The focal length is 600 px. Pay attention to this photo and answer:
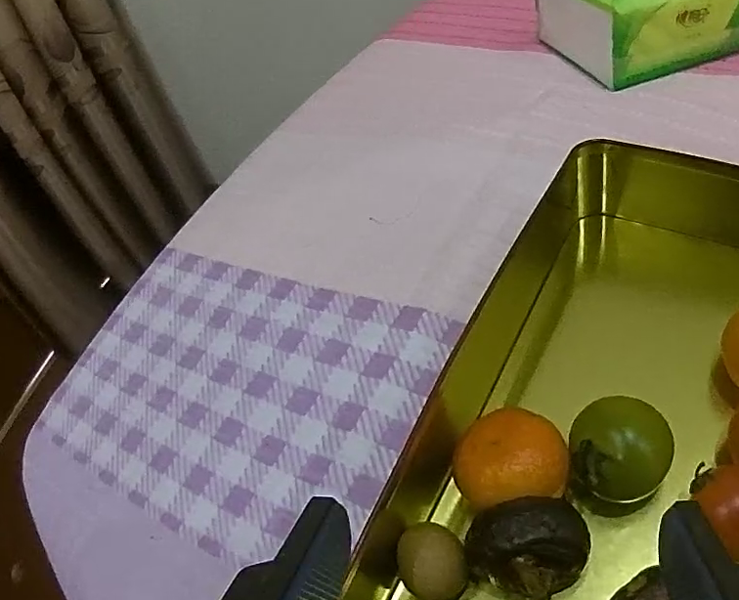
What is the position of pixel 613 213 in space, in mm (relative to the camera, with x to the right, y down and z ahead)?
(115, -43, 269)

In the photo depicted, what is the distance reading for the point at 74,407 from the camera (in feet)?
1.00

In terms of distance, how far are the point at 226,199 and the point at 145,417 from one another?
0.15 m

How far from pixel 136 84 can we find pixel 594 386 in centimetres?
100.4

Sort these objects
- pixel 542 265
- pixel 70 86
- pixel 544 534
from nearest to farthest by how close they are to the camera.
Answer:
pixel 544 534, pixel 542 265, pixel 70 86

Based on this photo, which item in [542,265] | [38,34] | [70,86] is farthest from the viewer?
[70,86]

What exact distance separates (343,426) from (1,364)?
110.8 centimetres

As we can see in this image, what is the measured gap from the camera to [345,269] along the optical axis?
0.30 m

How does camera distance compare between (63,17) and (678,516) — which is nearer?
(678,516)

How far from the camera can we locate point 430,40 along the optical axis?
0.45 m

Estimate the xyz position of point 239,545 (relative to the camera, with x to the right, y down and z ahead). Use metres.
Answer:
(-0.056, 0.096, 0.225)

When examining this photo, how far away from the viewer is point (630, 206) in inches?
10.24

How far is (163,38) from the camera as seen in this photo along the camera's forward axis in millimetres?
910

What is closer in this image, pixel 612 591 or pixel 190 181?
pixel 612 591

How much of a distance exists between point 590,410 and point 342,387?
110 mm

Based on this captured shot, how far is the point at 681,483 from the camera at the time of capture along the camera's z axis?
18.6 centimetres

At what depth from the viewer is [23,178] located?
34.79 inches

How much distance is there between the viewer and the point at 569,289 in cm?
25.4

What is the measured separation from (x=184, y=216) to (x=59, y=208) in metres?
0.28

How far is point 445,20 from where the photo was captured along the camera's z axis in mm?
469

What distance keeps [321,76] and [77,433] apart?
629mm

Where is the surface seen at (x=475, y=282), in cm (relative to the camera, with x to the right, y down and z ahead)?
(4.8, -0.8, 27.2)

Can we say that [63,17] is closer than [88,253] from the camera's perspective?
Yes
